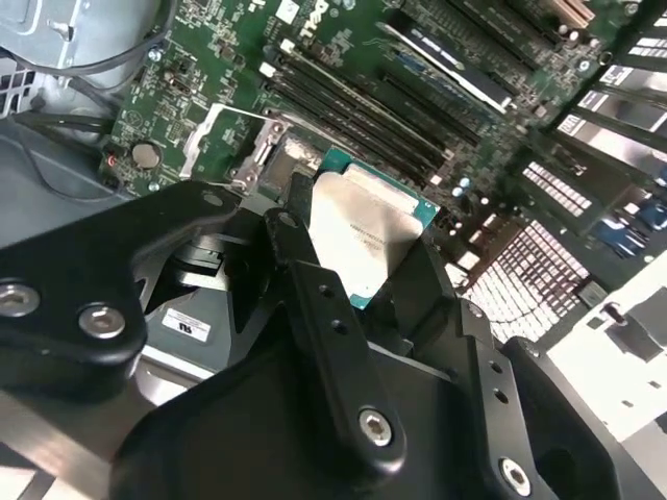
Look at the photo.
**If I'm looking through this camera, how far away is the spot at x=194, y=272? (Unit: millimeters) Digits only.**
102

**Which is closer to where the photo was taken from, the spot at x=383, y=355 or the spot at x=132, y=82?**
spot at x=383, y=355

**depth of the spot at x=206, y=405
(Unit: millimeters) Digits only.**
62

